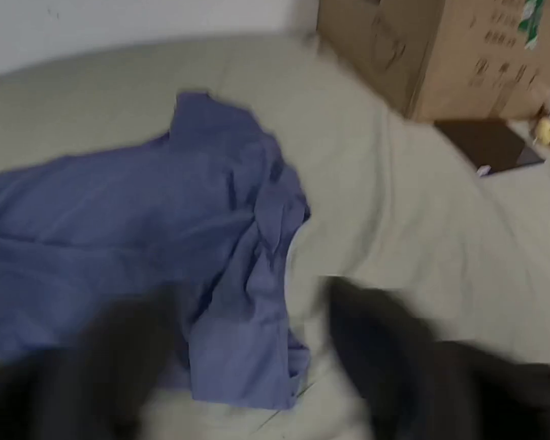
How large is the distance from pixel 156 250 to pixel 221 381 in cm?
16.0

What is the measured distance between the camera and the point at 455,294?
0.907 ft

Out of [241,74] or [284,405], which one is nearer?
[284,405]

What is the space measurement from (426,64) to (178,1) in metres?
0.754

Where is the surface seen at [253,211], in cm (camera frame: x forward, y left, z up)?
(32.2, 2.4, 0.9)

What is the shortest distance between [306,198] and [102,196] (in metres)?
0.267

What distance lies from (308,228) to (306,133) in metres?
0.164

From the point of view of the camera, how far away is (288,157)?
1.277ft

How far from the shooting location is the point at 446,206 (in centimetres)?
33.7

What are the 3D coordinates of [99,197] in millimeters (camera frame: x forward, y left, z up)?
(339, 232, 21)

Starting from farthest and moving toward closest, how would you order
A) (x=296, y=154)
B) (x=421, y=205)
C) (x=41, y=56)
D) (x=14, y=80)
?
(x=41, y=56) > (x=14, y=80) > (x=296, y=154) > (x=421, y=205)

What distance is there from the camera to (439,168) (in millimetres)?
372

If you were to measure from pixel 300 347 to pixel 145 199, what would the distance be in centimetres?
24.6

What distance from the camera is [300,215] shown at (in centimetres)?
32.8

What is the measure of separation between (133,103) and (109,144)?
12.2cm

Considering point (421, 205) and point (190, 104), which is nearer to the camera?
point (421, 205)

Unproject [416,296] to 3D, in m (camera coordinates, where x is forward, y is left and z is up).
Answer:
(0.280, -0.147, -0.085)

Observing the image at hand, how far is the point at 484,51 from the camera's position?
14.97 inches

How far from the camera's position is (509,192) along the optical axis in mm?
343

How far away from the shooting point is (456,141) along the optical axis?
0.404m

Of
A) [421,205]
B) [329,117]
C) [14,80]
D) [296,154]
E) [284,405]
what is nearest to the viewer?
[284,405]

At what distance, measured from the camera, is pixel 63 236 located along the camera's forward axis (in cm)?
30.5
